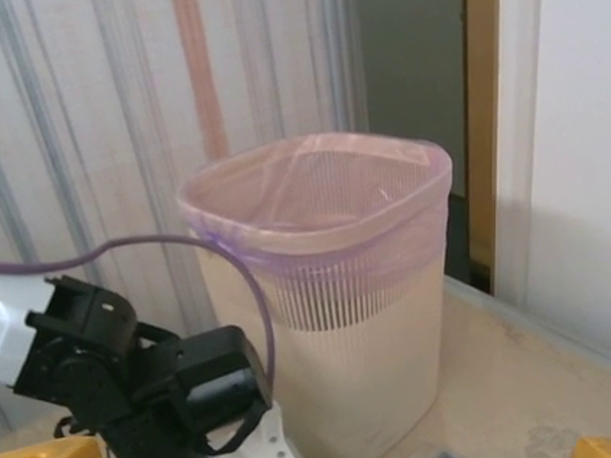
Estimate the distance between the camera and the bin @ (318, 291).
In this image, the depth of the bin @ (318, 291) is roughly 484 millimeters.
When you look at this picture and think about how far things are from the camera, which would you say is nearer, the point at (331, 361) or the point at (214, 369)?
When the point at (331, 361) and the point at (214, 369) are compared by distance to the camera, the closer is the point at (214, 369).
Tell me how far it is between the point at (331, 361) and the bin @ (318, 291).
Measured point to point, the point at (331, 361) and the bin @ (318, 291) are 82 millimeters apart.
Which one is more distant from the lens: the point at (195, 330) or the point at (432, 64)?
As for the point at (195, 330) and the point at (432, 64), the farther away is the point at (432, 64).
Quick one: depth of the point at (168, 425)?
In camera coordinates, the point at (168, 425) has a depth of 401 millimeters.
Distance of the point at (432, 187) from camera < 800 millimeters? Write 1 for yes and 0 for no.
1
From this vantage point, how far off is the point at (525, 247)?
Seen from the camera, the point at (525, 247) lies at a depth of 873 millimeters.
